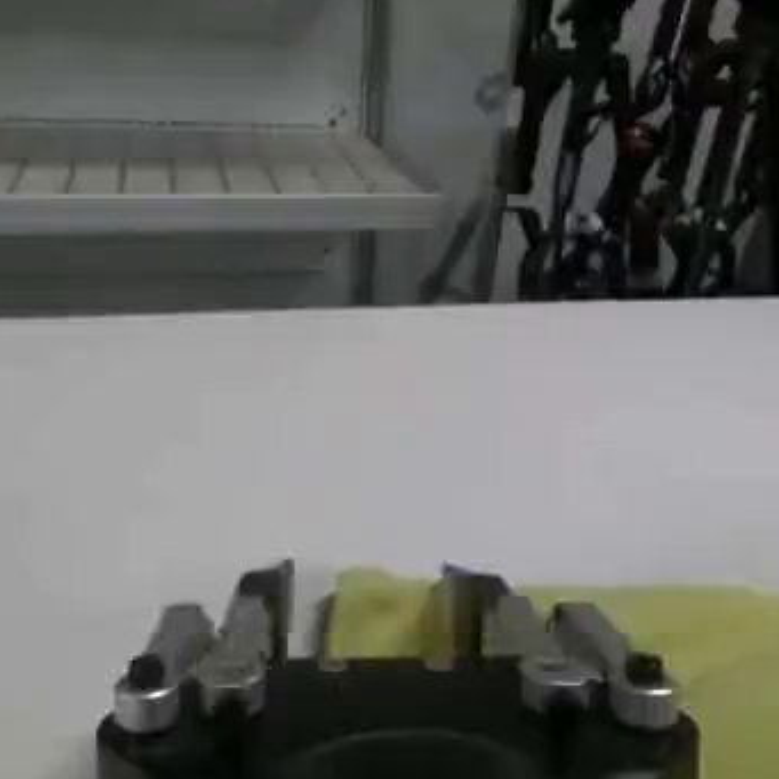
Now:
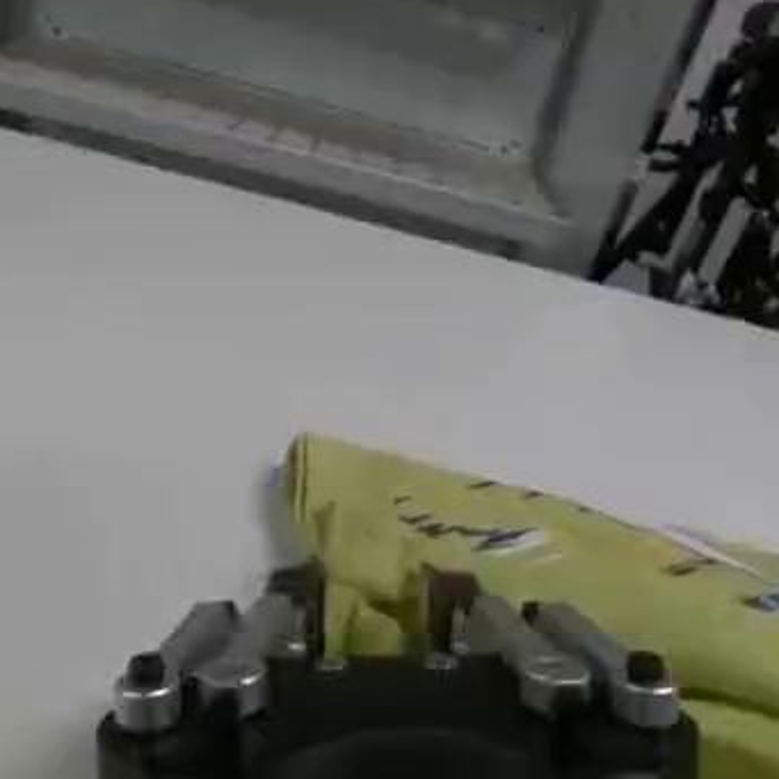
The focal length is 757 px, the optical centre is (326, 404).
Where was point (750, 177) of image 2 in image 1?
[601, 92]
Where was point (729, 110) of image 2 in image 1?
[563, 25]
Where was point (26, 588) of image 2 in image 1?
out of view
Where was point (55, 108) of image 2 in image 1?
out of view
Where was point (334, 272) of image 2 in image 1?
[229, 430]
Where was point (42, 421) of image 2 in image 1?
out of view
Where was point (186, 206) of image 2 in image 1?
out of view
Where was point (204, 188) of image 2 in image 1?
out of view
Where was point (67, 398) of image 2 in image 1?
out of view
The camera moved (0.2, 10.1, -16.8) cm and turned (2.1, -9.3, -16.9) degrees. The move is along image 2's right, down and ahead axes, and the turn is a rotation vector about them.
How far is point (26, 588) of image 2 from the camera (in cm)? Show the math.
In image 1: out of view, so can't triangulate
Depth ≈ 21.2 cm
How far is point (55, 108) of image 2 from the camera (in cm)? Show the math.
In image 1: out of view, so can't triangulate
Depth ≈ 97.8 cm
